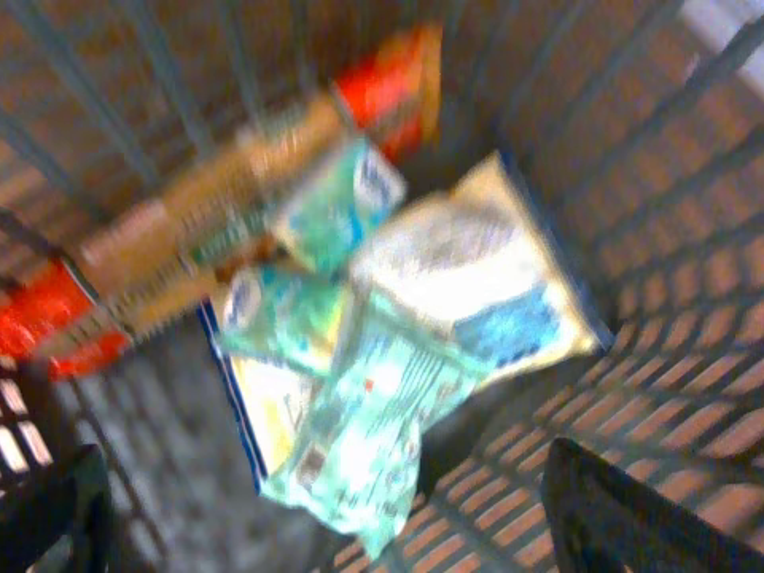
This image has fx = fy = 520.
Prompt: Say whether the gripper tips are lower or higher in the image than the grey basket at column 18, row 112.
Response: lower

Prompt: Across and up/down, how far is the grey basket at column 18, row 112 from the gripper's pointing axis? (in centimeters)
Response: 12.7 cm to the left; 4.5 cm up

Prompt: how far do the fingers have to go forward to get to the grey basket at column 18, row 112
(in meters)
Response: about 0.148 m

